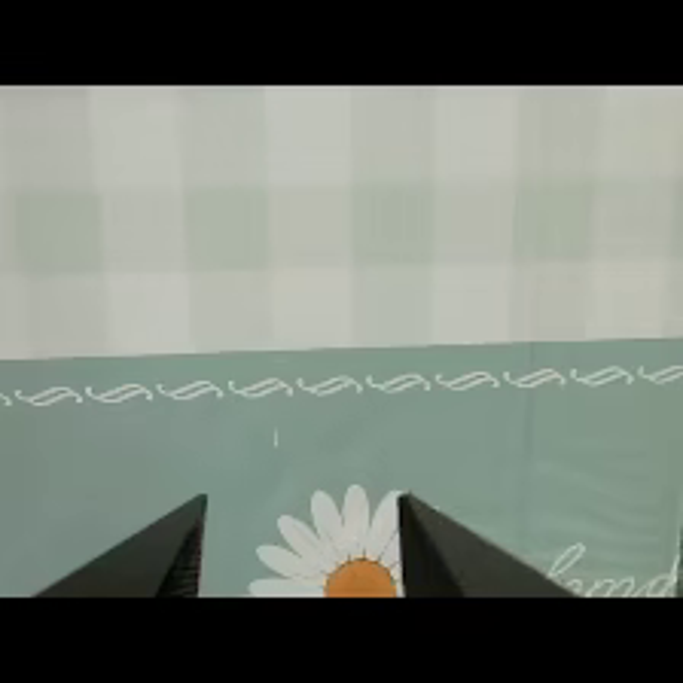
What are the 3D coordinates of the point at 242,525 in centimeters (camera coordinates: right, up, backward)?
(-2.9, -7.8, -37.5)

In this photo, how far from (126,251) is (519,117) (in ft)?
0.656

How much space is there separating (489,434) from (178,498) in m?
0.168

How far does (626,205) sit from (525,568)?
0.266 metres

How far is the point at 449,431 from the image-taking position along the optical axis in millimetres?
367

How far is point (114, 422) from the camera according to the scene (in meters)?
0.361

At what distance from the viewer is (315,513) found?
37.4 centimetres

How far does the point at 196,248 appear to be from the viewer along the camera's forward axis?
34.2cm

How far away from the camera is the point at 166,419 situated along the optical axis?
362mm

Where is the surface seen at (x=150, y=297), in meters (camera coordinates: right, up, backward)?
(-0.072, 0.042, -0.347)

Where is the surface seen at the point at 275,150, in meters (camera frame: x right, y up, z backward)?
(-0.010, 0.110, -0.333)

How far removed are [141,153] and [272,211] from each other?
6.7cm

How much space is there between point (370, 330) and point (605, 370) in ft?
0.412

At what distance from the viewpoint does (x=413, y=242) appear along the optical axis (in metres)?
0.346

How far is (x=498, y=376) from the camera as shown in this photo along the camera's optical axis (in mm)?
363

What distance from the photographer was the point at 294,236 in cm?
34.3

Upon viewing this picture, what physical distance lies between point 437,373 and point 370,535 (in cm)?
9.5

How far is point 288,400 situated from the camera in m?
0.361
